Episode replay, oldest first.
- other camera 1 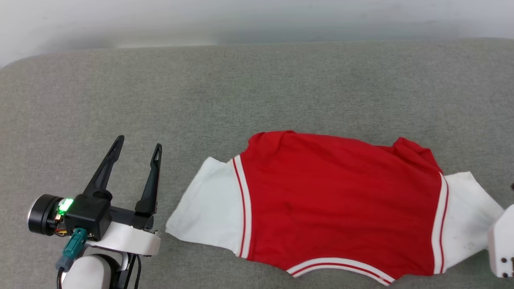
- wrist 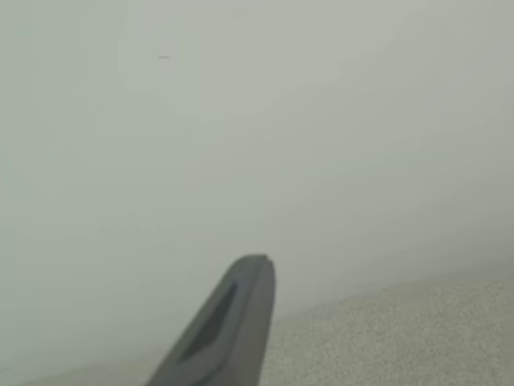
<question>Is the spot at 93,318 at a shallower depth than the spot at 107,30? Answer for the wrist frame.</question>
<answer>No.</answer>
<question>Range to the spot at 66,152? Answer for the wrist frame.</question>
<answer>About 58.0 centimeters.</answer>
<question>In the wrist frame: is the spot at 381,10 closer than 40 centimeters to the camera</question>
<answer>No.</answer>
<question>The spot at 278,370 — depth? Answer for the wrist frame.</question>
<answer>About 36.7 centimeters.</answer>
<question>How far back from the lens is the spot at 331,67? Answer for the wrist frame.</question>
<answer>About 54.5 centimeters.</answer>
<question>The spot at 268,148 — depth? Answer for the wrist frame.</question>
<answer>About 57.2 centimeters.</answer>
